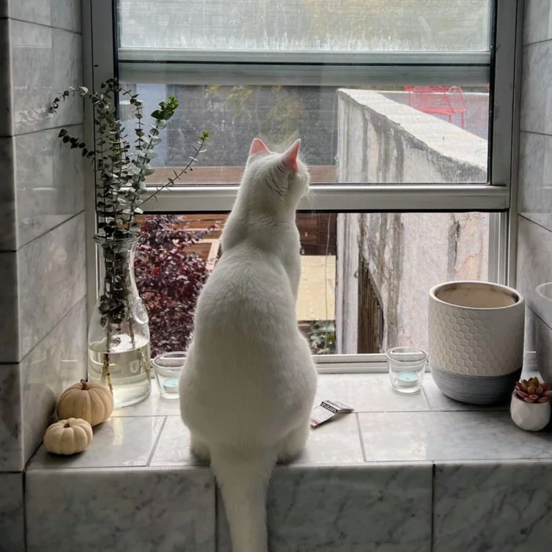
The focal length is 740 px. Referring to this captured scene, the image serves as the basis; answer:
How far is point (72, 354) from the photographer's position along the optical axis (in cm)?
161

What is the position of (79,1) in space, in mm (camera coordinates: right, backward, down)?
(-433, -1624, -606)

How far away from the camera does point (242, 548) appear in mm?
1327

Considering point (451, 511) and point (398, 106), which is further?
point (398, 106)

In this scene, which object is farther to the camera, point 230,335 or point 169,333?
point 169,333

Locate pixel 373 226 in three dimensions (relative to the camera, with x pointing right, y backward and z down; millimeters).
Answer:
(235, -1777, -121)

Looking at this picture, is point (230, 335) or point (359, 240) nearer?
point (230, 335)

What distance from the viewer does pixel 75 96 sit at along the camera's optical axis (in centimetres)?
160

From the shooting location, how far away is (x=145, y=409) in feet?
5.38

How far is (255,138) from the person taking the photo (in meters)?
1.71

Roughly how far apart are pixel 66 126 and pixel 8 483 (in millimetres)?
720

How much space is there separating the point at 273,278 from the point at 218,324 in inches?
5.6

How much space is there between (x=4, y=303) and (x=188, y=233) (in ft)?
1.88

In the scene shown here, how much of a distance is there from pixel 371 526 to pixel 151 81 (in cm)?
108

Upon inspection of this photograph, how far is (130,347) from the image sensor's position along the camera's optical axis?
5.32 ft

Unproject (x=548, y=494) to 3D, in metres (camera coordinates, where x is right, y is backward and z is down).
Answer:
(0.52, -1.40, 0.42)

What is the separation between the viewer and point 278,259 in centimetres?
142

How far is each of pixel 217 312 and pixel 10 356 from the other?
373 mm

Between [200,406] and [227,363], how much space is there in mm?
107

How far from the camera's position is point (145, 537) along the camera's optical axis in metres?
1.40

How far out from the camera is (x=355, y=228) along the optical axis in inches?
70.0
